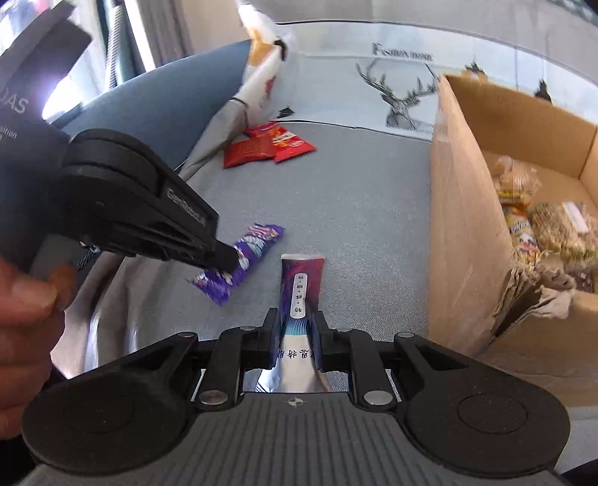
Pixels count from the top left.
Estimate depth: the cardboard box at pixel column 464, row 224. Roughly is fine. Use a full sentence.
From the look of it, the cardboard box at pixel column 464, row 224 is 0.14 m from the camera.
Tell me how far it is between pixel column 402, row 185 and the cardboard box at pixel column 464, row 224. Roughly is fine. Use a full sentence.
From pixel column 402, row 185 to the cardboard box at pixel column 464, row 224 it is 0.20 m.
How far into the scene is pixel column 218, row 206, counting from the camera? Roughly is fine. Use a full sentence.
The distance from the camera to pixel column 218, row 206 is 0.33 m.
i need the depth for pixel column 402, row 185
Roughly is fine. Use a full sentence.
The camera is separated from pixel column 402, row 185 by 0.32 m.
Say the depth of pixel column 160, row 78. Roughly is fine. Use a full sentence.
From the look of it, pixel column 160, row 78 is 0.31 m from the camera.
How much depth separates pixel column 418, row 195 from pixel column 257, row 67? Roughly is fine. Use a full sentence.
The front-to-back separation from pixel column 418, row 195 back to pixel column 257, row 67 is 0.08 m.
